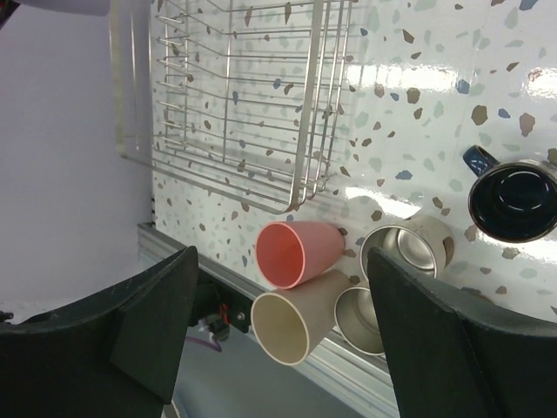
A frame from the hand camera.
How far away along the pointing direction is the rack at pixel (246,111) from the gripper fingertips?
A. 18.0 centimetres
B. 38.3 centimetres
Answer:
B.
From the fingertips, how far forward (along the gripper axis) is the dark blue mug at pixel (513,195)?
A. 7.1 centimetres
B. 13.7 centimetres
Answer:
B.
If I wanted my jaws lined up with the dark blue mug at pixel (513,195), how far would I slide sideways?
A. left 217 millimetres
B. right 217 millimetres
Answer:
B.
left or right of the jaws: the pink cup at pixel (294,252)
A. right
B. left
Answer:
A.
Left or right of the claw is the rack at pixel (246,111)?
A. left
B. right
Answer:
A.
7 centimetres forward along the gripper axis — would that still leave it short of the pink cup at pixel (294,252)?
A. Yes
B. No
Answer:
A.
